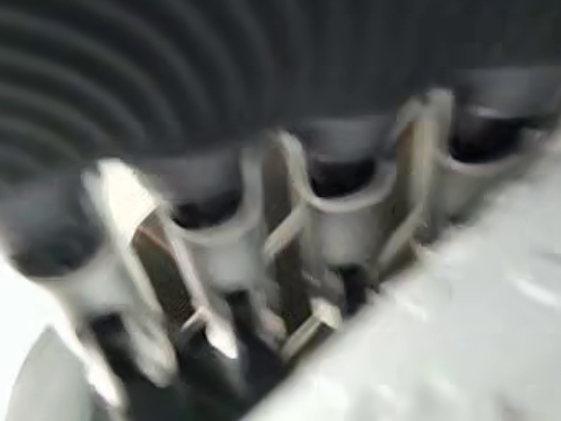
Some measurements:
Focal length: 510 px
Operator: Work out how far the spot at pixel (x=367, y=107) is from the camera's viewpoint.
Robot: Depth: 9.4 centimeters.
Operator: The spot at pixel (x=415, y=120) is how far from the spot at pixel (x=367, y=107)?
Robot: I'd say 3.6 centimeters.
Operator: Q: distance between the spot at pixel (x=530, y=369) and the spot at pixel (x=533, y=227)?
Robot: About 3.1 centimeters, straight-line.
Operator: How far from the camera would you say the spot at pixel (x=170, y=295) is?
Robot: I'd say 13.8 centimeters.
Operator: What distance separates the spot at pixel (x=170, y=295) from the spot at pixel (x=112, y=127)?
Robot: About 6.7 centimeters.
